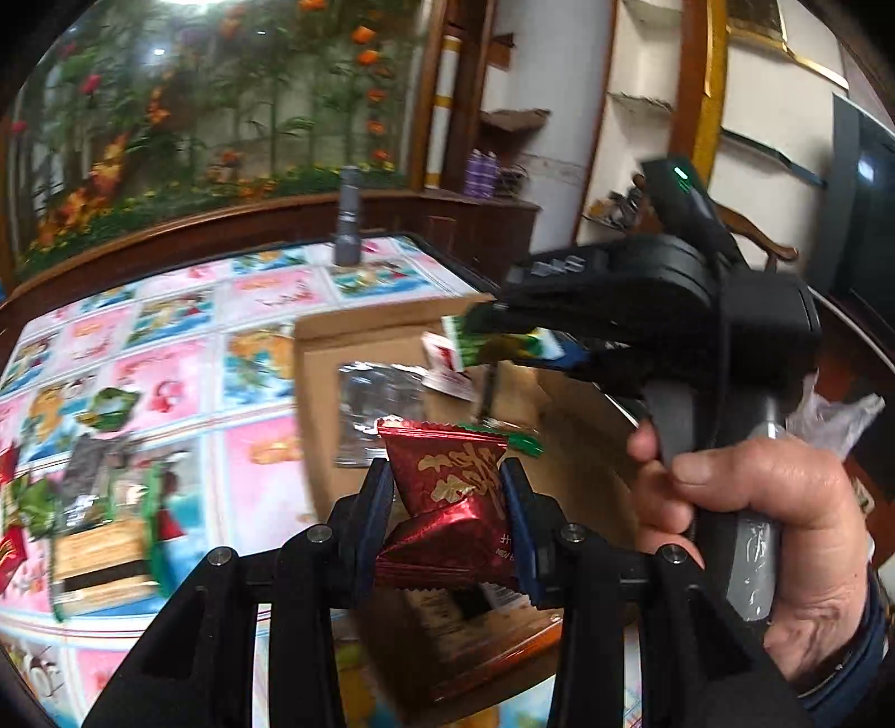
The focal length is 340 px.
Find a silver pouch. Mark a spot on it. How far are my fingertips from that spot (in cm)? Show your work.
Where the fingertips would meet: pixel (446, 466), depth ≈ 13.1 cm
Silver pouch: pixel (380, 409), depth ≈ 21.8 cm
Ahead = object depth - fingertip depth = 21.8 - 13.1 = 8.7 cm
Right of the fingertips ≈ -4.2 cm
Down from the fingertips ≈ -1.4 cm
Total distance = sqrt(ahead^2 + right^2 + down^2) = sqrt(8.7^2 + (-4.2)^2 + (-1.4)^2) = 9.8 cm
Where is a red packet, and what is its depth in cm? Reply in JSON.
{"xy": [447, 504], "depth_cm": 10.0}
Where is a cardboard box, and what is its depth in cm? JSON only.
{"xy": [582, 414], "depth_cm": 26.3}
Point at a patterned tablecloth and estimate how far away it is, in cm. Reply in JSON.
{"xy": [167, 392], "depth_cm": 23.1}
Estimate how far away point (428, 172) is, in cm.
135.4
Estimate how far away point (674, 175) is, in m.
0.108
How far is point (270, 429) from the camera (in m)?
0.225
